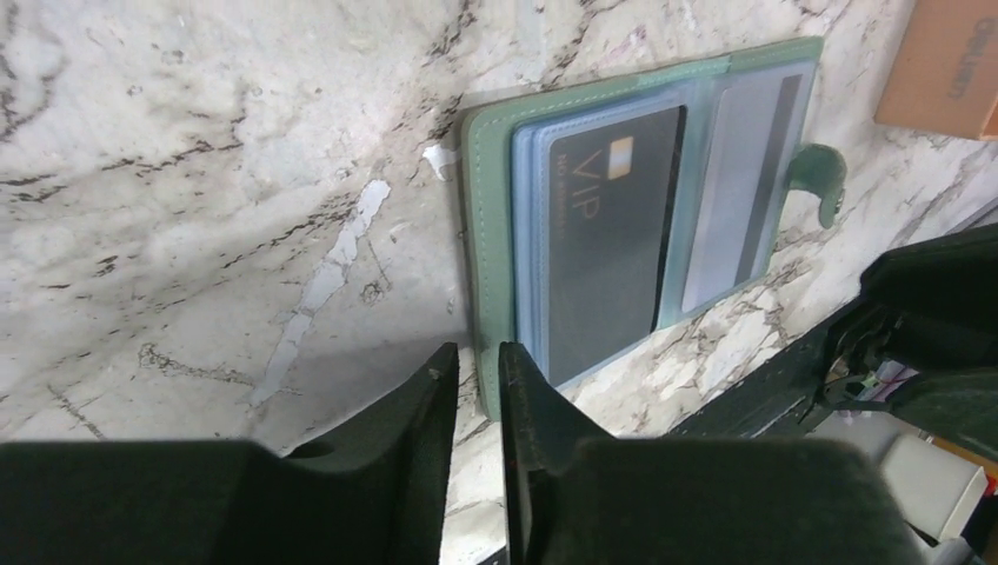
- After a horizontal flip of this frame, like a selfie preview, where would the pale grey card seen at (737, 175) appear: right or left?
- left
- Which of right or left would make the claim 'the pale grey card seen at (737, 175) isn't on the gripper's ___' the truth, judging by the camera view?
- left
